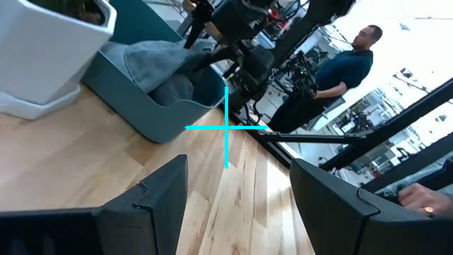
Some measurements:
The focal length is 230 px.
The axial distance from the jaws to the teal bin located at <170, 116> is 25 centimeters.
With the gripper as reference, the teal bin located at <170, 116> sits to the left.
